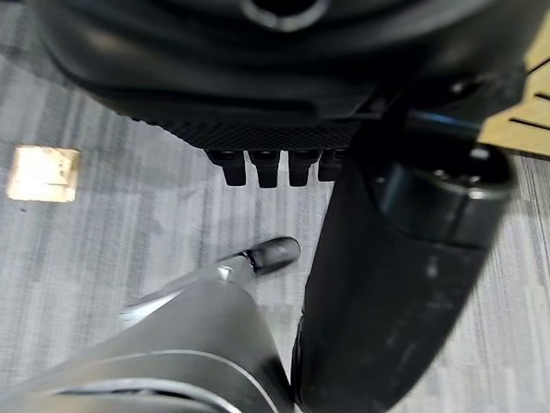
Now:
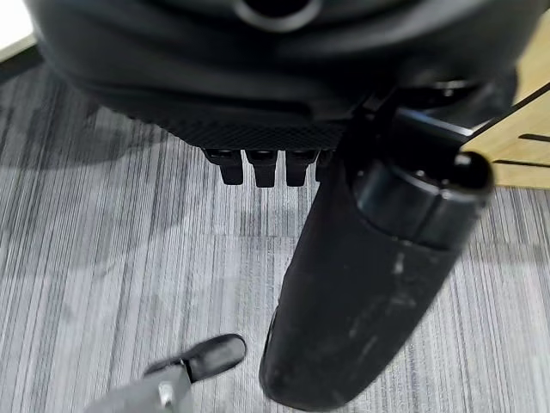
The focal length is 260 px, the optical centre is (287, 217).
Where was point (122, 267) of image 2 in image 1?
[203, 192]
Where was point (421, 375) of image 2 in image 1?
hidden
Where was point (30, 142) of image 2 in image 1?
hidden
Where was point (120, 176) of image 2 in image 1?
hidden
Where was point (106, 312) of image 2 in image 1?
[191, 228]
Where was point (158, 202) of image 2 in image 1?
hidden
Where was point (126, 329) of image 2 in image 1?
[210, 243]
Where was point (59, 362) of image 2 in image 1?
[152, 268]
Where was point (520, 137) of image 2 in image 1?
[534, 95]
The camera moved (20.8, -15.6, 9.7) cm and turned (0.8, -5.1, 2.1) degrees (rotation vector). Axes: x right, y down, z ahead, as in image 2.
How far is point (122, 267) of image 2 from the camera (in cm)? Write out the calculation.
In image 1: (203, 192)
Lens distortion: small
Corrected for the turn = (203, 192) rotated by (-0.8, 5.1, -2.1) degrees = (227, 199)
Parallax in x = 227 − 122 = 105 px
Pixels from centre = 227 − 287 = -60 px
Depth = (focal length × move right − pixels from centre × move ahead) / parallax = (260 × 20.8 − (-60) × 9.7) / 105 = (5408 − (-582)) / 105 = 5990 / 105 = 57.0 cm
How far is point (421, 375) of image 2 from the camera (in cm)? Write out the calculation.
In image 1: hidden, so can't triangulate
Estimated depth ≈ 59.1 cm
